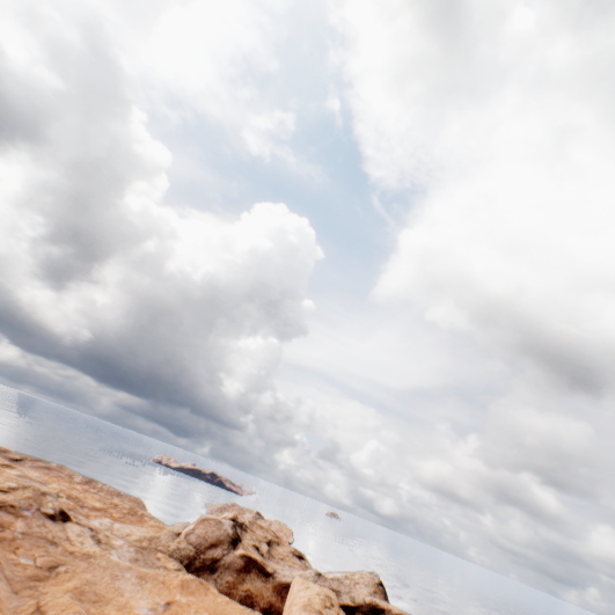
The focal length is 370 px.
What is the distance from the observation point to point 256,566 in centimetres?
3826

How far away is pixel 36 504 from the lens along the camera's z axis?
87.9 ft

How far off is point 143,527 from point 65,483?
443 inches

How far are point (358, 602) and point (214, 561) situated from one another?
15.3m

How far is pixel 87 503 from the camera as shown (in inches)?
1754

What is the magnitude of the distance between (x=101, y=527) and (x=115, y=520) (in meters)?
4.67

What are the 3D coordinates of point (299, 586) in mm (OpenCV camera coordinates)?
(-743, 25221, 33275)

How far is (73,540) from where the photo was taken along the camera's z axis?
88.7 ft

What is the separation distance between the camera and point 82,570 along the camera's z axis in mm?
23821

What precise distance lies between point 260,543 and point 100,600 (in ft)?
95.5

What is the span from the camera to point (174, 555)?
130ft

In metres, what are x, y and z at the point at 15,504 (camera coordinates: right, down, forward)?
(-19.80, 13.41, 25.16)

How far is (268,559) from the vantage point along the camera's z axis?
43866 mm

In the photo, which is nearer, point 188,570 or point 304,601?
point 304,601

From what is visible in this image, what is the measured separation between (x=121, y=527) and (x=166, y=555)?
275 inches

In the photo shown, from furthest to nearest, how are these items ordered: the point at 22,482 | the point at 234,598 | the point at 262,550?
the point at 262,550
the point at 234,598
the point at 22,482

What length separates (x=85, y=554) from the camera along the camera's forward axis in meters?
26.0

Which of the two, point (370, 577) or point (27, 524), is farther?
point (370, 577)

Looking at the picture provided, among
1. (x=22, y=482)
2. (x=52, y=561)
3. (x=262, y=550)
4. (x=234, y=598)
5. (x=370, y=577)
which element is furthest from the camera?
(x=262, y=550)

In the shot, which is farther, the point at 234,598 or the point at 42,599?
the point at 234,598

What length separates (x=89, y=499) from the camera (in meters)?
45.8

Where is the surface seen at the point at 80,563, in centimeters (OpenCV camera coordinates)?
(-1511, 1709, 2465)

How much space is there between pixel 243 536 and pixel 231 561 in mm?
7571
